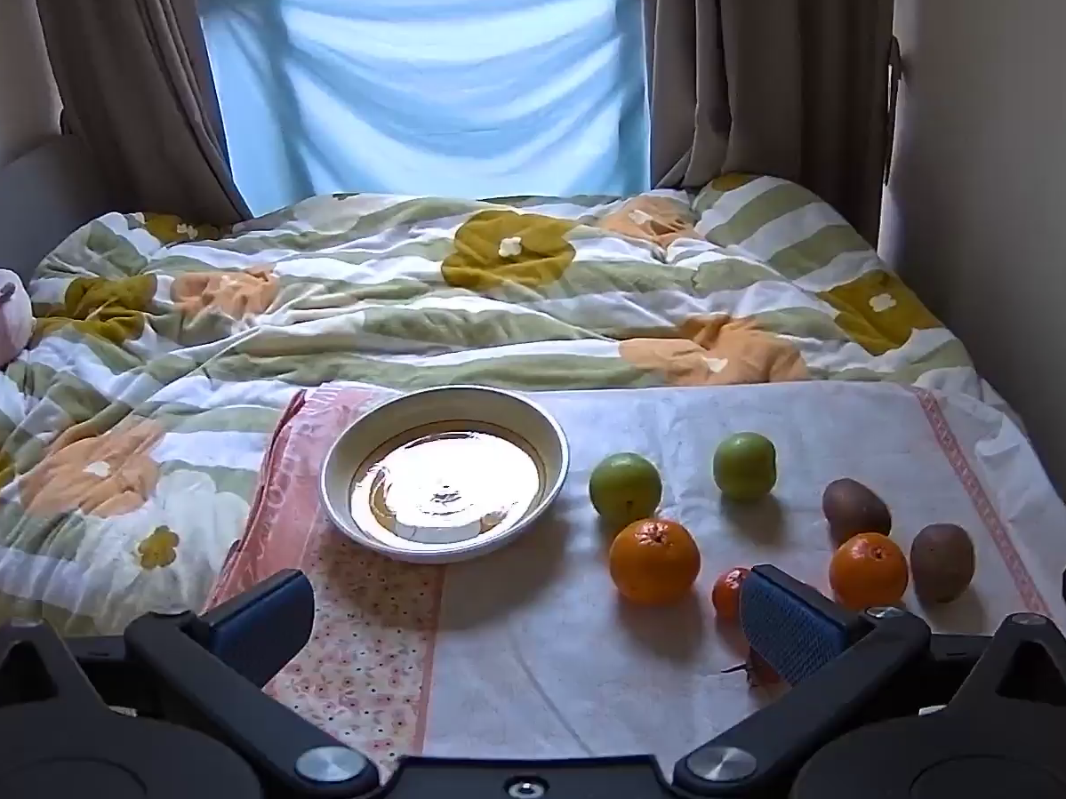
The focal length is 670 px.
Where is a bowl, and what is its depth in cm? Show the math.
Position in the image: (444, 475)
Endpoints: (322, 474), (566, 474)
Apparent span = 566 - 322 = 244 px
Real span ≈ 19.7 cm
Distance from the camera = focal length * real span / apparent span = 670 * 19.7 / 244 = 54.1 cm
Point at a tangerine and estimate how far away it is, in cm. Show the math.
Position in the image: (652, 555)
Endpoints: (609, 561), (700, 561)
Apparent span = 700 - 609 = 91 px
Real span ≈ 6.0 cm
Distance from the camera = focal length * real span / apparent span = 670 * 6.0 / 91 = 44.2 cm
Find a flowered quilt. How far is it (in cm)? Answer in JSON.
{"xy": [84, 491], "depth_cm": 82.2}
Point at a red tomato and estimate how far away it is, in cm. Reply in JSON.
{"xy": [725, 591], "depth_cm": 41.4}
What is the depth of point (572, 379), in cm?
94.3
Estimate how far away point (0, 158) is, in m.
1.15
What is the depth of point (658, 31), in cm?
126.7
